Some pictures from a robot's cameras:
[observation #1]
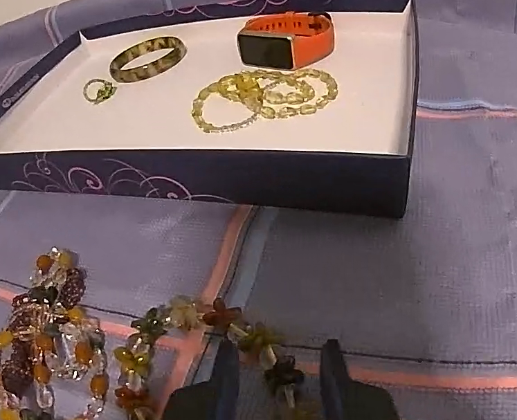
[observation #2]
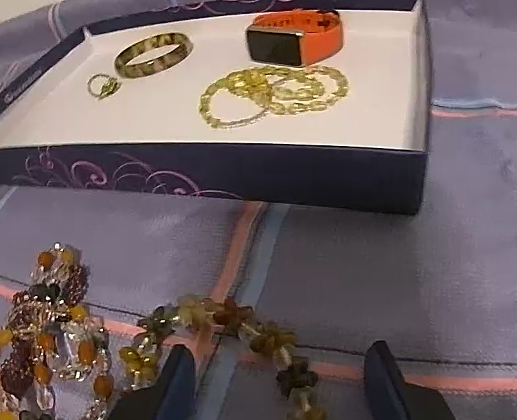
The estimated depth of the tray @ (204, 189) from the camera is 185 mm.
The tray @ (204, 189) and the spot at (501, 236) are 125 mm apart.
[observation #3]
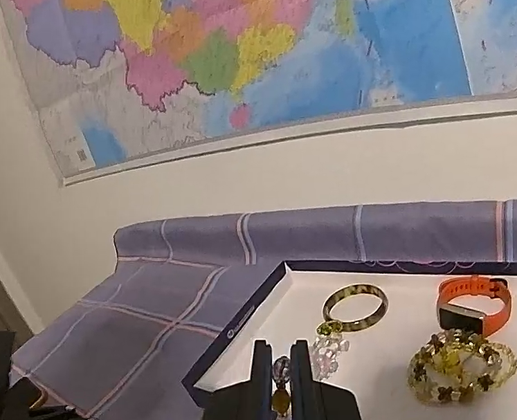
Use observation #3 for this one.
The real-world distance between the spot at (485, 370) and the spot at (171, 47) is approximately 511 mm.
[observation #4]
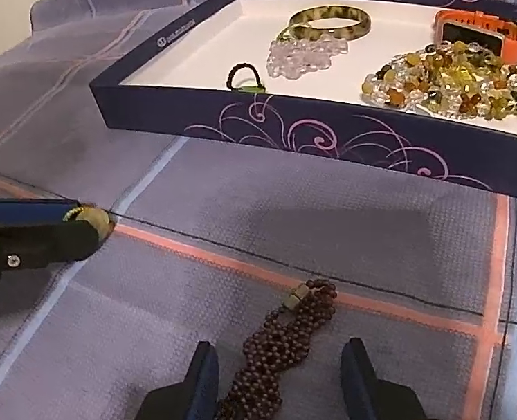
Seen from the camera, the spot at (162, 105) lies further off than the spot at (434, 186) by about 49 mm.
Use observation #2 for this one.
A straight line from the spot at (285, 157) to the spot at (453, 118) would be 103 mm long.
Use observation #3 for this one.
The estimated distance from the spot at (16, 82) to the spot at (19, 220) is 483 mm.
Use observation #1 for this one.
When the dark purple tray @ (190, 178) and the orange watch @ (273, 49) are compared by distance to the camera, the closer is the dark purple tray.
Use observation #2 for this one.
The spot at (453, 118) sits 200 mm from the camera.
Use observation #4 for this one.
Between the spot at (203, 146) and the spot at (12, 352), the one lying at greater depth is the spot at (203, 146).
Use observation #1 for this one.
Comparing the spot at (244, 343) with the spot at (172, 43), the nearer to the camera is the spot at (244, 343).
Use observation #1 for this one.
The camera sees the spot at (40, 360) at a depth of 143 mm.
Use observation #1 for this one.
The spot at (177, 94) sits 271 mm from the camera.
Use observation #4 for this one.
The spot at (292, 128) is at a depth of 191 mm.
